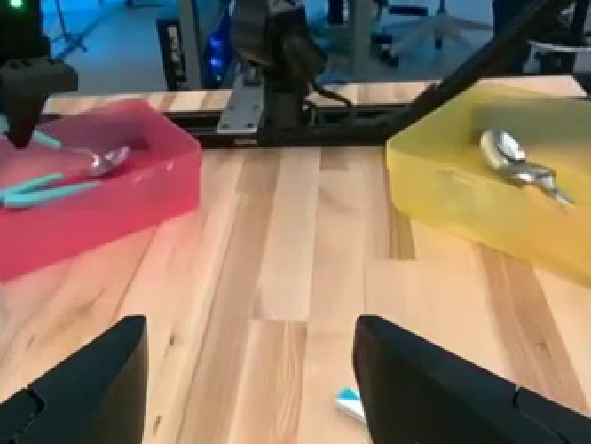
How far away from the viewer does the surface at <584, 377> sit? That's 40.8 cm.
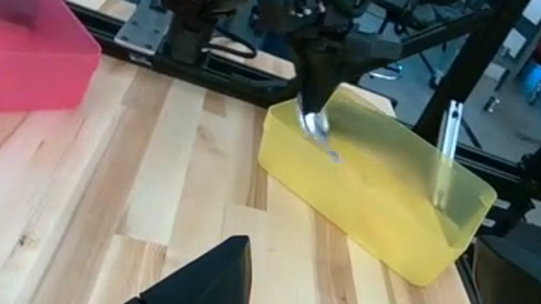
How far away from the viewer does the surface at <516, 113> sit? That's 396.7 cm.
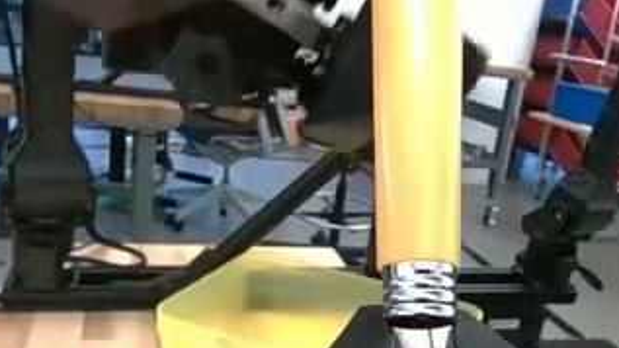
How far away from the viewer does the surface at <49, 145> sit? That's 59.1 cm.
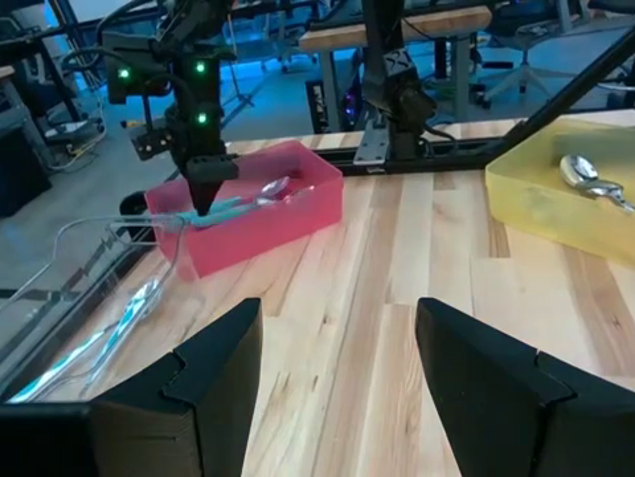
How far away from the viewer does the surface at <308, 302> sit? That's 47.7 cm.
